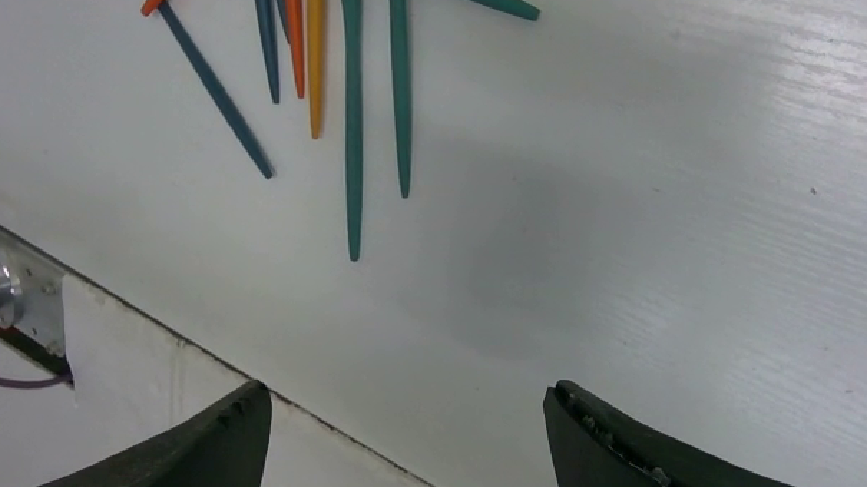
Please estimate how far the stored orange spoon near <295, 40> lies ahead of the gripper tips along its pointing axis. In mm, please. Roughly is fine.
208 mm
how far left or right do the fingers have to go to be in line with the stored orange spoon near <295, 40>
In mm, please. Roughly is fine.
Left: 57 mm
